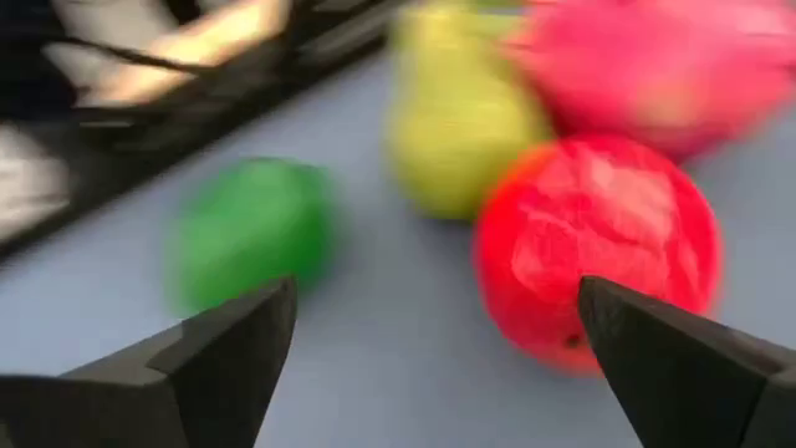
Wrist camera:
- Suppose the image is rotated so its left edge becomes the top edge. Would the red apple be above or below the yellow-green pear?
[1] above
[2] below
- [2]
- If the red apple is struck on the side facing toward the green lime, which way does it get knocked from the camera's view, right or left?
[1] left
[2] right
- [2]
- To stop the yellow-green pear from being pushed sideways into the green lime, which side of the yellow-green pear should a stopper go on, right or left, as the camera sees it?
[1] right
[2] left
- [2]
- If this image were a map with north pointing up, which of the red apple or the pink dragon fruit seen at (x=659, y=62) would lie further north?
[1] the pink dragon fruit
[2] the red apple
- [1]
- Is the horizontal gap from the pink dragon fruit seen at (x=659, y=62) to the left edge bigger than half the image width?
[1] yes
[2] no
- [1]
